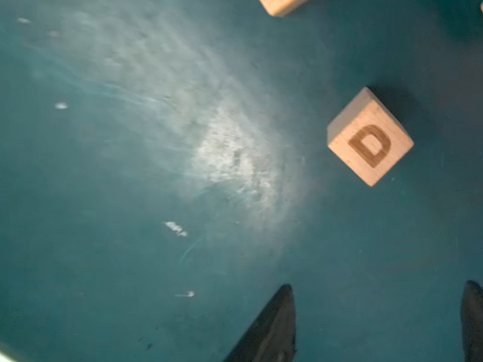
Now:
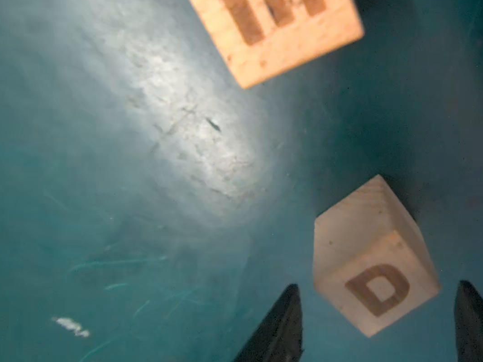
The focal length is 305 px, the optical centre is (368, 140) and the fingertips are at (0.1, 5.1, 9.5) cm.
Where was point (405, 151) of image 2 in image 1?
[381, 66]
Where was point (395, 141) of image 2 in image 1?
[373, 59]
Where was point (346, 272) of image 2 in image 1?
[347, 133]
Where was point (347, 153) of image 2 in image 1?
[342, 73]
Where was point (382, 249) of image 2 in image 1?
[367, 113]
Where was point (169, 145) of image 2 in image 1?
[228, 84]
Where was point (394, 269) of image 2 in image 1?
[378, 128]
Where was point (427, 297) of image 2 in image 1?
[405, 149]
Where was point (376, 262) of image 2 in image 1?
[365, 123]
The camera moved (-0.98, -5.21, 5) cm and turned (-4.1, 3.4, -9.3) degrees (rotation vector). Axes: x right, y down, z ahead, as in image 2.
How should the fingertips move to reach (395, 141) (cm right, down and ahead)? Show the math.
Same point in image 1: (373, 59)
Lens distortion: small
Corrected for the turn = (373, 59) rotated by (4.1, -3.4, 9.3) degrees = (370, 36)
Disparity in y = 36 - 141 = -105 px
Pixels from centre = 36 - 140 = -104 px
Depth = (focal length * move down - pixels from centre * move ahead) / disparity = (305 * (-5.21) - (-104) * 5) / (-105) = (-1589.05 - (-520)) / (-105) = -1069.05 / (-105) = 10.2 cm
Right of the camera = (x - centre x) * depth / focal length = (395 - 368) * 10.2 / 305 = 0.9 cm
Down from the camera = (y - centre y) * depth / focal length = (141 - 140) * 10.2 / 305 = 0.0 cm
Offset = (right, down, depth) - fingertips = (0.9, 0.0, 10.2) - (0.1, 5.1, 9.5) = (0.8, -5.1, 0.7) cm
Between the fingers? no
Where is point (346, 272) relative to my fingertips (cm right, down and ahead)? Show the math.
Same point in image 1: (347, 133)
Lens distortion: small
Corrected for the turn = (347, 133) rotated by (4.1, -3.4, 9.3) degrees = (332, 106)
Disparity in y = 106 - 272 = -166 px
Pixels from centre = 106 - 140 = -34 px
Depth = (focal length * move down - pixels from centre * move ahead) / disparity = (305 * (-5.21) - (-34) * 5) / (-166) = (-1589.05 - (-170)) / (-166) = -1419.05 / (-166) = 8.5 cm
Right of the camera ≈ -0.6 cm
Down from the camera ≈ 3.5 cm
Offset = (right, down, depth) - fingertips = (-0.6, 3.5, 8.5) - (0.1, 5.1, 9.5) = (-0.7, -1.6, -1.0) cm
Between the fingers? no
